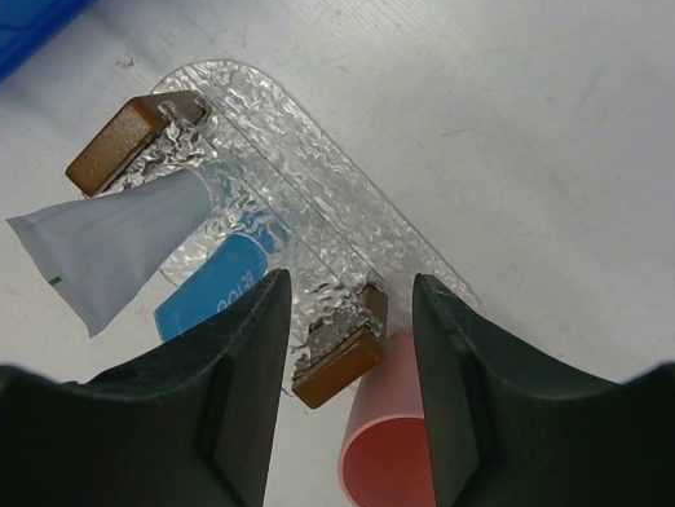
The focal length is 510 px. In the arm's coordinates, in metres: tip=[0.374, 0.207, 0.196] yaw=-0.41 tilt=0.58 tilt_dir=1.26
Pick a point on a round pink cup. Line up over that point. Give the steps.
Round pink cup: pixel (383, 457)
Spot straight below the gripper: (371, 164)
Offset right in the picture ≈ 0.012 m
Offset up in the picture ≈ -0.171 m
Picture right, in the arm's axes = (cos(yaw), sin(yaw)) = (cos(-0.41), sin(-0.41)) = (0.917, -0.399)
Picture up, in the arm's axes = (-sin(yaw), cos(yaw)) = (0.399, 0.917)
Move = offset right × picture right + offset up × picture up = 0.012 × (0.917, -0.399) + (-0.171) × (0.399, 0.917) = (-0.057, -0.162) m
Goal = tip + move = (0.374, 0.207) + (-0.057, -0.162) = (0.317, 0.045) m
Length of the move = √((-0.057)² + (-0.162)²) = 0.172 m
Lined up before the move (within 0.02 m)? 0.172 ≥ 0.02, so no
